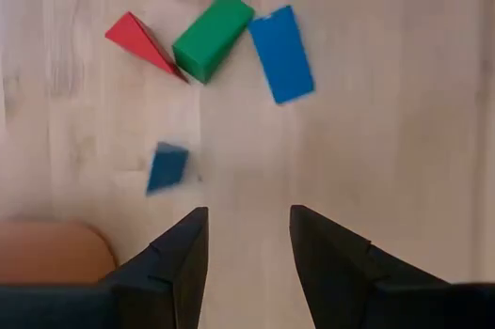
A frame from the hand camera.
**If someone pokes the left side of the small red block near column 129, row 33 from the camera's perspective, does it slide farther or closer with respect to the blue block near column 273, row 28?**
closer

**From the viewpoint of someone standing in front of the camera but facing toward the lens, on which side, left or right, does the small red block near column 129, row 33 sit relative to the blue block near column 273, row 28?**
right

